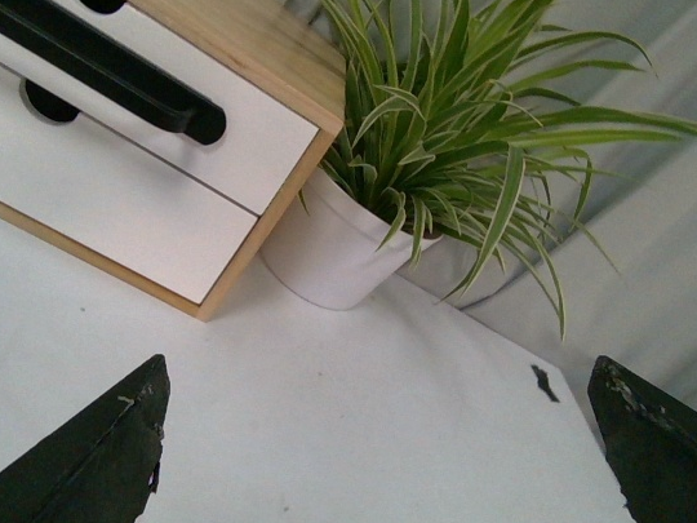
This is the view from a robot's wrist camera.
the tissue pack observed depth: Not in the image
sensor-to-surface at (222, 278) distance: 41.0 cm
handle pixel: (70, 45)
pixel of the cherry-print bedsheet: No cherry-print bedsheet in view
